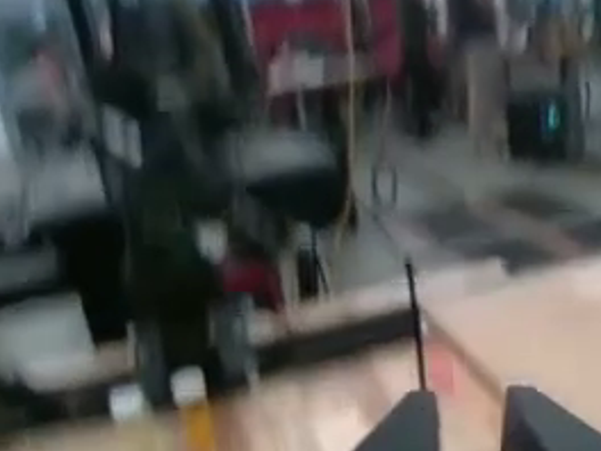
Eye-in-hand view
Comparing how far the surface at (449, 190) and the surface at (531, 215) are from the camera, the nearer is the surface at (531, 215).
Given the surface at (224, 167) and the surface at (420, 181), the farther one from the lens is the surface at (420, 181).
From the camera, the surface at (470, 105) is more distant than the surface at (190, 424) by 416 centimetres.
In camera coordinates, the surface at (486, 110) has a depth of 482 centimetres.
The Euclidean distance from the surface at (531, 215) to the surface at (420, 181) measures 106 centimetres.
